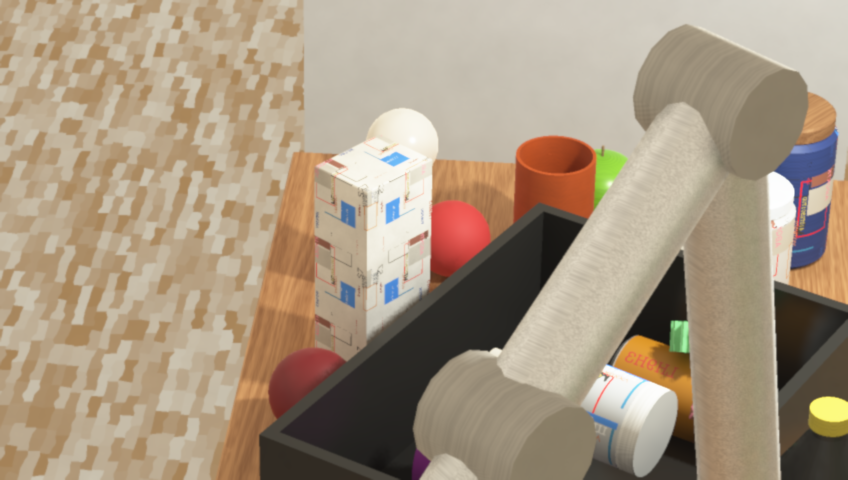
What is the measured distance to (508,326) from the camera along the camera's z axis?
227.9cm

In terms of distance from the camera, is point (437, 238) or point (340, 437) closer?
point (340, 437)

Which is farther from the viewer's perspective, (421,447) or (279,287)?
(279,287)

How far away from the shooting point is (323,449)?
2.063 meters

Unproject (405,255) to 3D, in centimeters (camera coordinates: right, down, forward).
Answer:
(-1.5, 1.2, 221.3)

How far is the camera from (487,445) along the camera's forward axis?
145.3 centimetres

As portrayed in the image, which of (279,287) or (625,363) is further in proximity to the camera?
(279,287)

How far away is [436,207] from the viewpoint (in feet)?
7.825

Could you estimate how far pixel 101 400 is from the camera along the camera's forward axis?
12.037ft

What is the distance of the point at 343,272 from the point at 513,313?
162 mm

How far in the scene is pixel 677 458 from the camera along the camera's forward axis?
2.177 metres

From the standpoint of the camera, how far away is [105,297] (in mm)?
3887

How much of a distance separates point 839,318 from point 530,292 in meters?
0.276

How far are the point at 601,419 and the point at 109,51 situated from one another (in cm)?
262.7

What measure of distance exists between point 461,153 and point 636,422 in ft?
2.684

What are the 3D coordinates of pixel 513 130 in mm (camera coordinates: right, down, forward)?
(90, -110, 2770)

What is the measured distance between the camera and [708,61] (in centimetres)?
153.7
